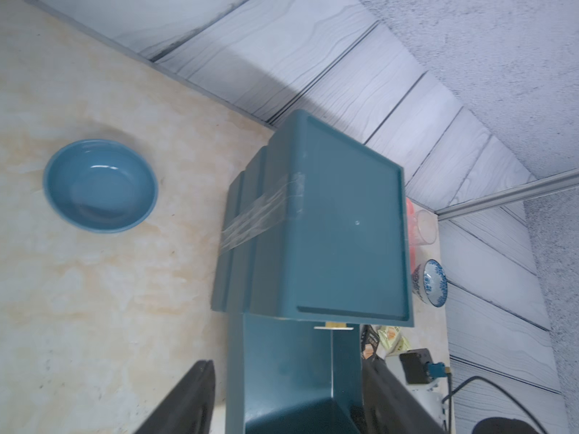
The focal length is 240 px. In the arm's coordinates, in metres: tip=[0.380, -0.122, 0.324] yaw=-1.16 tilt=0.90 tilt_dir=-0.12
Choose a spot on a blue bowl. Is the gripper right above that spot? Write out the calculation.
Blue bowl: pixel (100, 185)
Where the gripper would land: (160, 313)
Gap right in the image ≈ -0.097 m
Gap up in the image ≈ 0.161 m
Image right, in the arm's axes = (cos(yaw), sin(yaw)) = (cos(-1.16), sin(-1.16)) = (0.399, -0.917)
Image up, in the arm's axes = (-sin(yaw), cos(yaw)) = (0.917, 0.399)
Move = gap right × image right + gap up × image up = -0.097 × (0.399, -0.917) + 0.161 × (0.917, 0.399) = (0.109, 0.153) m
New position = tip + move = (0.380, -0.122) + (0.109, 0.153) = (0.489, 0.031) m
Length of the move = √(0.109² + 0.153²) = 0.188 m
Lined up (within 0.02 m)? 0.188 ≥ 0.02, so no
